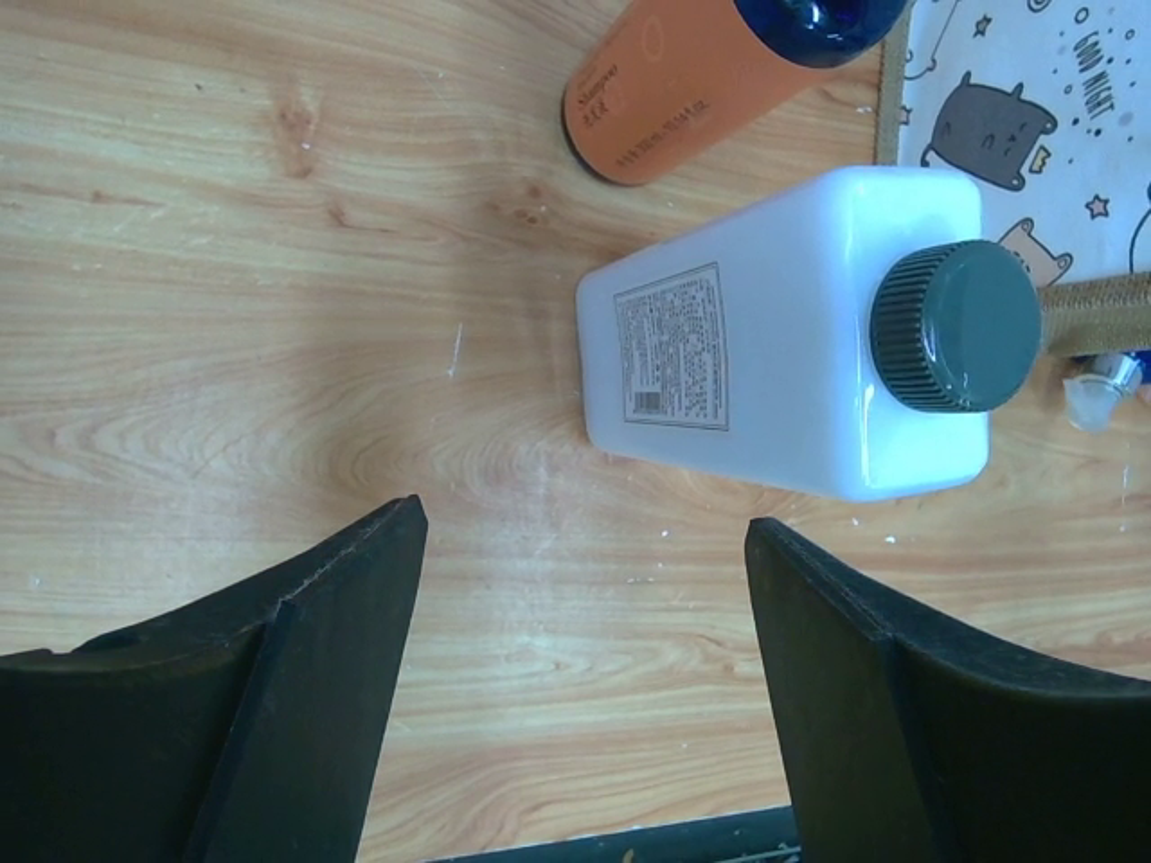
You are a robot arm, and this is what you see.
**Ignore everything else; how wide is the white bottle?**
7.0 cm.

**Compute the depth of the white bottle in camera coordinates.**
18.5 cm.

